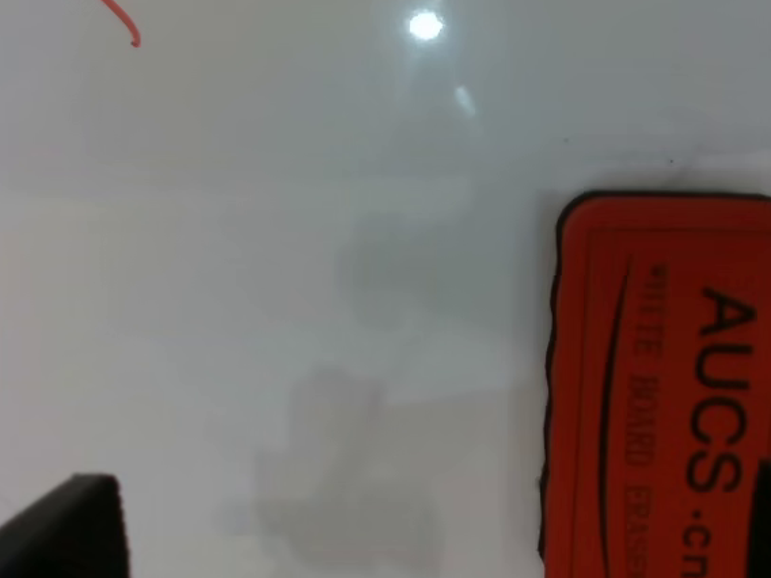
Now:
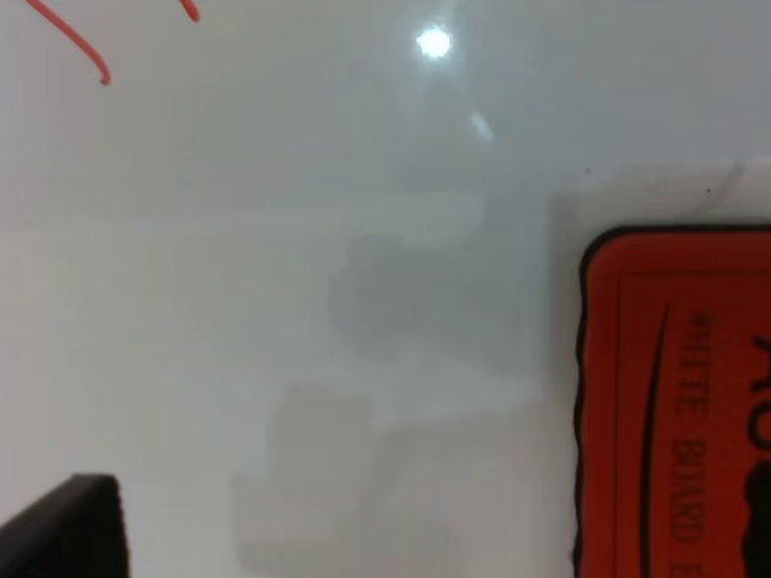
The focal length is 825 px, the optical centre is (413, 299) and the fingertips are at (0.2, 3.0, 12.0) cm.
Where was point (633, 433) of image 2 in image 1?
[596, 372]
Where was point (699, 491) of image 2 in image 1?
[651, 422]
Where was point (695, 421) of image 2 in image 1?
[650, 360]
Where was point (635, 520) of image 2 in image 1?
[595, 448]
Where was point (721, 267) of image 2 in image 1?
[678, 228]
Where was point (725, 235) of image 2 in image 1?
[682, 200]
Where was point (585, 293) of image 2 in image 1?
[560, 247]
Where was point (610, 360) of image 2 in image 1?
[579, 309]
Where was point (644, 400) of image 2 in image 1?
[607, 344]
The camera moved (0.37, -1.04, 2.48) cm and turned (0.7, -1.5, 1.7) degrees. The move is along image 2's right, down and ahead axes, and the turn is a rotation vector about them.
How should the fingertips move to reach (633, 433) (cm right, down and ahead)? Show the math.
Match in image 1: (596, 372)
Lens distortion: small
Without the rotation = (596, 372) rotated by (-0.7, 1.5, -1.7) degrees = (621, 377)
Parallax in y = 377 - 433 = -56 px
Pixels from centre = 377 - 299 = 78 px
Depth = (focal length * move down - pixels from centre * move ahead) / parallax = (825 * (-1.04) - 78 * 2.48) / (-56) = (-858 - 193.44) / (-56) = -1051.44 / (-56) = 18.8 cm
Right of the camera = (x - centre x) * depth / focal length = (633 - 413) * 18.8 / 825 = 5.0 cm
Down from the camera = (y - centre y) * depth / focal length = (433 - 299) * 18.8 / 825 = 3.1 cm
From the fingertips = (right, down, depth) - fingertips = (5.0, 3.1, 18.8) - (0.2, 3.0, 12.0) = (4.8, 0.1, 6.8) cm
Is that point where the fingertips would close? no
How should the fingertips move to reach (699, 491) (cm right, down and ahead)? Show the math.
Match in image 1: (651, 422)
Lens distortion: small
Without the rotation = (651, 422) rotated by (-0.7, 1.5, -1.7) degrees = (679, 426)
Parallax in y = 426 - 491 = -65 px
Pixels from centre = 426 - 299 = 127 px
Depth = (focal length * move down - pixels from centre * move ahead) / parallax = (825 * (-1.04) - 127 * 2.48) / (-65) = (-858 - 314.96) / (-65) = -1172.96 / (-65) = 18.0 cm
Right of the camera = (x - centre x) * depth / focal length = (699 - 413) * 18.0 / 825 = 6.2 cm
Down from the camera = (y - centre y) * depth / focal length = (491 - 299) * 18.0 / 825 = 4.2 cm
From the fingertips = (right, down, depth) - fingertips = (6.2, 4.2, 18.0) - (0.2, 3.0, 12.0) = (6.0, 1.2, 6.0) cm
Is that point where the fingertips would close? no
